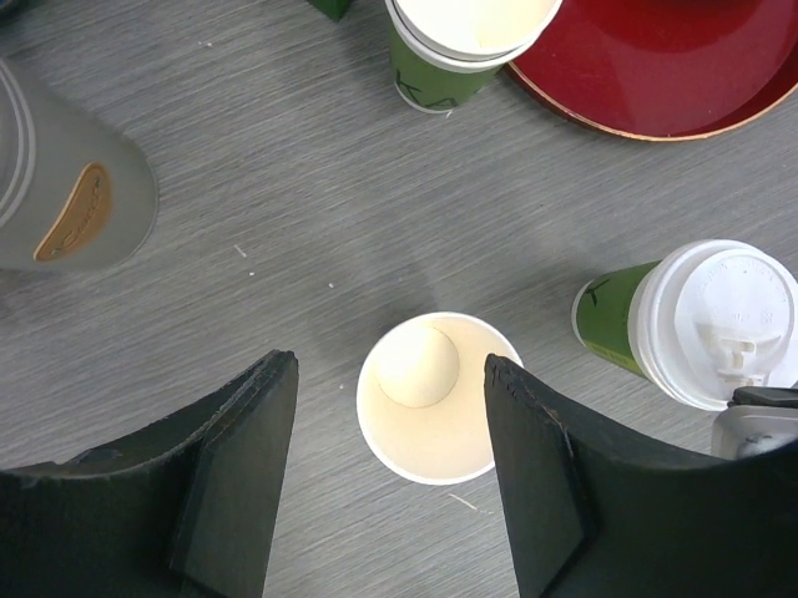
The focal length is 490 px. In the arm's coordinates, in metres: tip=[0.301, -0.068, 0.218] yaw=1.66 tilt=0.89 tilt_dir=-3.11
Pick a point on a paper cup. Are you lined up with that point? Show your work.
Paper cup: pixel (425, 429)
Spot straight below the gripper: (375, 340)
Error right in the image ≈ 0.034 m
Error up in the image ≈ -0.059 m
Image right, in the arm's axes = (cos(yaw), sin(yaw)) = (cos(1.66), sin(1.66)) = (-0.089, 0.996)
Image up, in the arm's axes = (-sin(yaw), cos(yaw)) = (-0.996, -0.089)
Move = error right × image right + error up × image up = 0.034 × (-0.089, 0.996) + (-0.059) × (-0.996, -0.089) = (0.056, 0.039) m
New position = tip + move = (0.301, -0.068) + (0.056, 0.039) = (0.357, -0.029) m
Length of the move = √(0.056² + 0.039²) = 0.068 m
Lined up (within 0.02 m)? 0.068 ≥ 0.02, so no
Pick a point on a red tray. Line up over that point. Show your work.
Red tray: pixel (641, 69)
Spot straight below the gripper: (375, 340)
Error right in the image ≈ 0.202 m
Error up in the image ≈ 0.196 m
Image right, in the arm's axes = (cos(yaw), sin(yaw)) = (cos(1.66), sin(1.66)) = (-0.089, 0.996)
Image up, in the arm's axes = (-sin(yaw), cos(yaw)) = (-0.996, -0.089)
Move = error right × image right + error up × image up = 0.202 × (-0.089, 0.996) + 0.196 × (-0.996, -0.089) = (-0.213, 0.184) m
New position = tip + move = (0.301, -0.068) + (-0.213, 0.184) = (0.088, 0.116) m
Length of the move = √((-0.213)² + 0.184²) = 0.281 m
Lined up before moving (within 0.02 m)? 0.281 ≥ 0.02, so no
